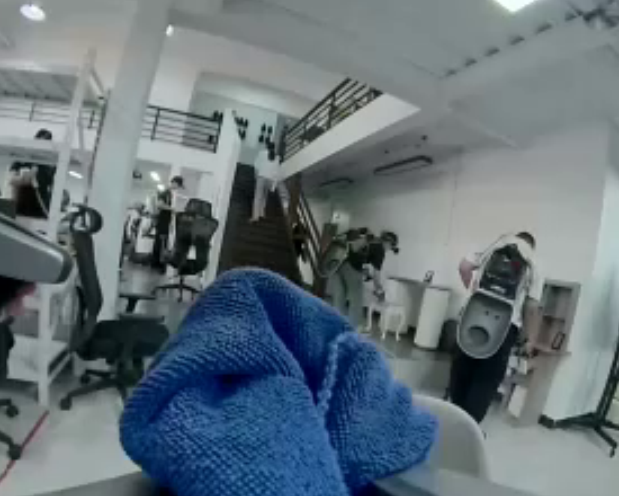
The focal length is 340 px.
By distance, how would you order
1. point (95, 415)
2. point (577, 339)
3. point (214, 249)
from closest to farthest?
point (95, 415), point (577, 339), point (214, 249)

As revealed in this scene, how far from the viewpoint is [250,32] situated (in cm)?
245.7

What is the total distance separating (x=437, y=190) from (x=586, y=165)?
2.155 metres

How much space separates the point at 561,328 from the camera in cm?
263.6

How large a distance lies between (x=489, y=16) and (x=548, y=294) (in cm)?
239.7

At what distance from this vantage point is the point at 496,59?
240.2 cm

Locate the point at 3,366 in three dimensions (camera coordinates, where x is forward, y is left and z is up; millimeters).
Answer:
(1109, 1336, -486)

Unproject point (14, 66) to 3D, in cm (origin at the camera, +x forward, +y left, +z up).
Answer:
(147.5, 166.6, 109.3)

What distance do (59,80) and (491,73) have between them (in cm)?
306.7

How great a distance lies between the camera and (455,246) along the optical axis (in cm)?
421.1

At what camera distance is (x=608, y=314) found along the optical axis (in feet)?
8.825

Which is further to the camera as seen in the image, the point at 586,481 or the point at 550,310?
the point at 550,310

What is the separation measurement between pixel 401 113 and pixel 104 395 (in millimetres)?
3679

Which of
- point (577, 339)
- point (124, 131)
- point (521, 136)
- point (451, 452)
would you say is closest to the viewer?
point (451, 452)

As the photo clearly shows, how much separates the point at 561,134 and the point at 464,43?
62.18 inches

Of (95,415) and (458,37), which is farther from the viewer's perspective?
(458,37)

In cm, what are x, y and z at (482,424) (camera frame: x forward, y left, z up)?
(249.0, -149.0, -146.5)

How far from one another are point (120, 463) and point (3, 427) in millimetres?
690

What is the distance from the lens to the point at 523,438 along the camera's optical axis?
227.9 cm

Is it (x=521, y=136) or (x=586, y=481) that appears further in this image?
(x=521, y=136)

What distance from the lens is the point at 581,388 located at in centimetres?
262.4

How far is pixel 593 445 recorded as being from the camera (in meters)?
2.168

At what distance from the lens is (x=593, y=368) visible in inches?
104.89
